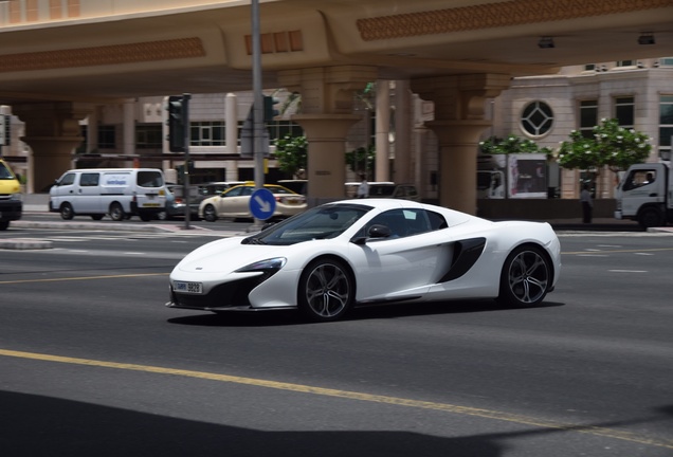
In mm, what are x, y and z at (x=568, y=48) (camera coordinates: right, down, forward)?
(6852, -5322, 36844)

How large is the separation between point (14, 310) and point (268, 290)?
3.32 m

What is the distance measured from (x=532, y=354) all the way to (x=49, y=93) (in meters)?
47.1

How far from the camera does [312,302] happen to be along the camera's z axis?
11992 mm

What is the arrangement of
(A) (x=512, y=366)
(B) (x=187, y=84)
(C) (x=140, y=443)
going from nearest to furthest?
(C) (x=140, y=443) < (A) (x=512, y=366) < (B) (x=187, y=84)

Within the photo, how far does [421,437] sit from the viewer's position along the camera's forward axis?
6.92m

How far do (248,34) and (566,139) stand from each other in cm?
2769

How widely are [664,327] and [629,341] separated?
1157 mm

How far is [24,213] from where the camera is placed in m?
53.4

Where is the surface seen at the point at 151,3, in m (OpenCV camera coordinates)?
(-5.93, -7.22, 40.09)

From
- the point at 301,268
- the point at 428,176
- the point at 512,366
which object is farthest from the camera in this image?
the point at 428,176

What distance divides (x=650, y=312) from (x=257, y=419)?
685cm

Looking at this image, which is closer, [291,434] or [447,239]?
[291,434]

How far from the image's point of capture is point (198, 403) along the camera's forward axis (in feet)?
25.9

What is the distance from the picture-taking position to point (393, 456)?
646cm

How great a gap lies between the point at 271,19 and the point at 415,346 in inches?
1168

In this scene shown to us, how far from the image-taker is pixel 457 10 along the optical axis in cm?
3412

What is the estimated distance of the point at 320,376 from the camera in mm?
8977

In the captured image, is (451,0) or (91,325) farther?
(451,0)

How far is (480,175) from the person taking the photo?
2073 inches

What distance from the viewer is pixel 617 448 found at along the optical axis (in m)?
6.64

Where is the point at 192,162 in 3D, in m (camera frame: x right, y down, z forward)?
(-4.81, -2.20, 41.56)

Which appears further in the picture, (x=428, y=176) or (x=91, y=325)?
(x=428, y=176)
